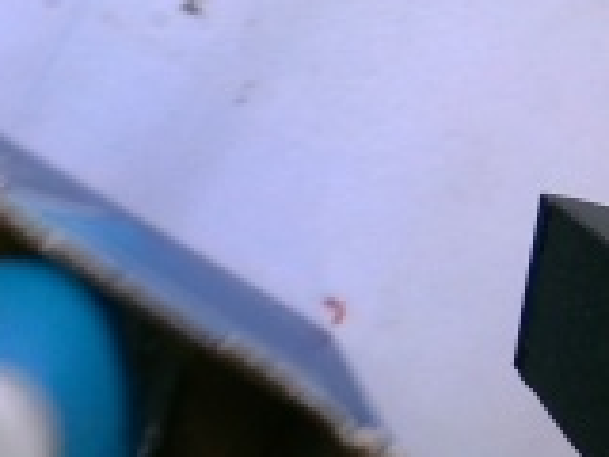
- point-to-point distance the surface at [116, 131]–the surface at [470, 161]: 142 millimeters
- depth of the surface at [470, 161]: 342 millimeters
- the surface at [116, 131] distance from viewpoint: 329 millimeters
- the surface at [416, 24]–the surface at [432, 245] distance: 88 millimeters
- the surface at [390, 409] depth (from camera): 342 millimeters
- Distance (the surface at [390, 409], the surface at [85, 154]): 161 millimeters
